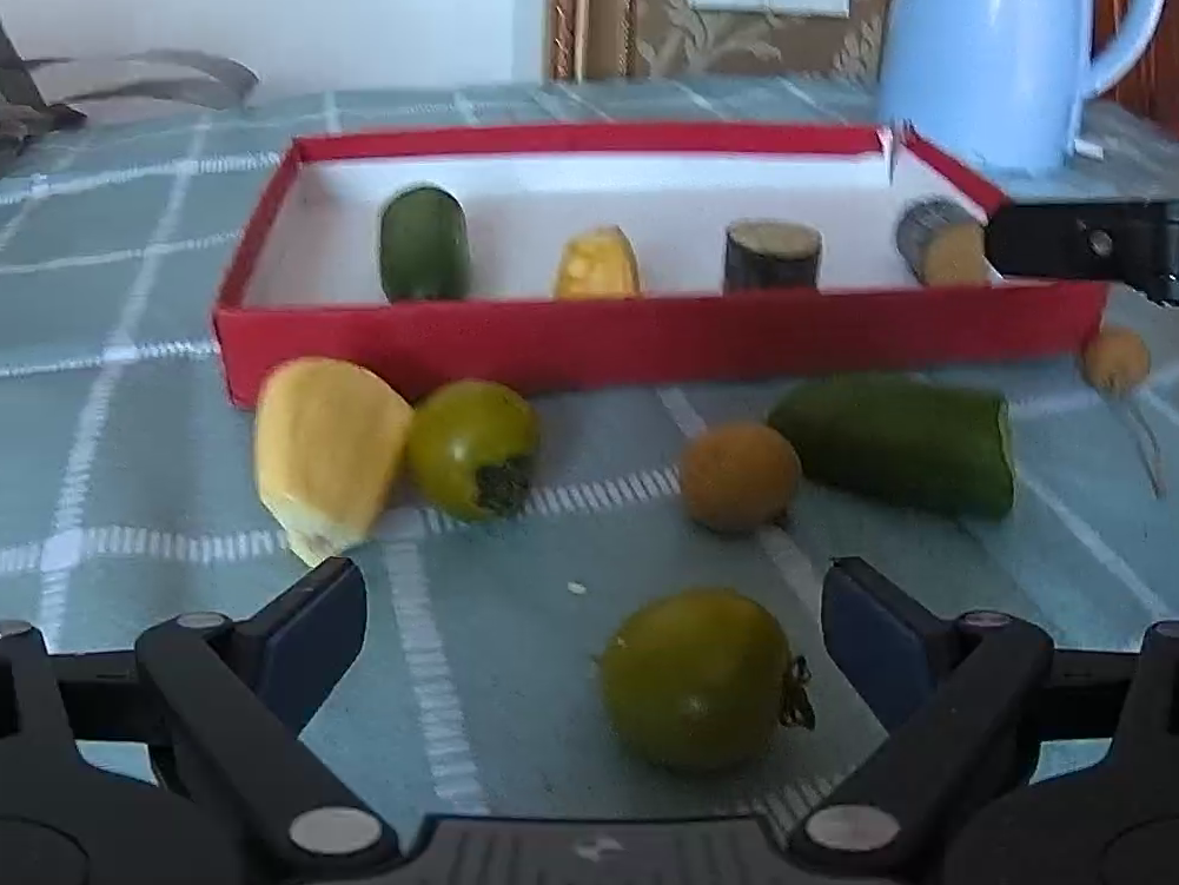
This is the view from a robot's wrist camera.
With y measured downward from the top of the image, whose center has the lower y number, the small orange fruit at (739,475) or the yellow chunk at (597,263)? Answer in JSON.
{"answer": "the yellow chunk"}
Relative to the green tomato at (701,681), does the small orange fruit at (739,475) belong to the background or the foreground of the shot? Answer in JSON.
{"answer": "the background"}
If the camera focused exactly on the green tomato at (701,681), would the small orange fruit at (739,475) be blurred because it lies behind the focus or in front of the focus? Answer in JSON.
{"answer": "behind the focus"}
